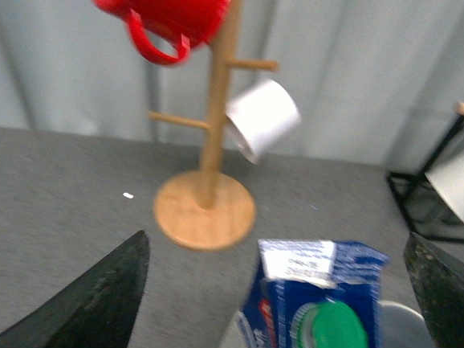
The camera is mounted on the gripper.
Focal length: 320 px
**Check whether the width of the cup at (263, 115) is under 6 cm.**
Nope.

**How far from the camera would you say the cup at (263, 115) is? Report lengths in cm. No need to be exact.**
Approx. 33 cm.

